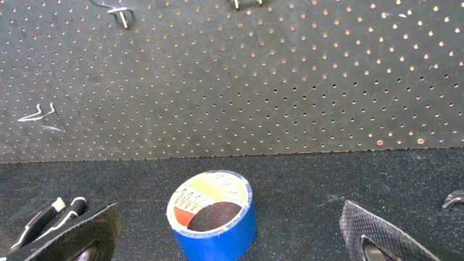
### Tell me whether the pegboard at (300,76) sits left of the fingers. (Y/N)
N

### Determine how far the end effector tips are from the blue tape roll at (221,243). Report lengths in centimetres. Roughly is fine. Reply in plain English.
The blue tape roll at (221,243) lies roughly 13 centimetres from the fingertips.

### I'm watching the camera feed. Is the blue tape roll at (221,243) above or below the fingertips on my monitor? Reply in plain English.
The blue tape roll at (221,243) appears below the fingertips in the image.

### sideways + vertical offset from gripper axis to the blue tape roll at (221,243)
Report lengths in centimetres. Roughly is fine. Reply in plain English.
The sideways and vertical offset from the gripper's axis to the blue tape roll at (221,243) is 1 centimetre left and 11 centimetres down.

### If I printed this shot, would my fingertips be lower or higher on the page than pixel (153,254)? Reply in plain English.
The fingertips are higher in the shot.

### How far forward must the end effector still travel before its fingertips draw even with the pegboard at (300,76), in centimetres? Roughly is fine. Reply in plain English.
The pegboard at (300,76) lies ahead of the gripper tips, along the gripper axis, by 24 centimetres.

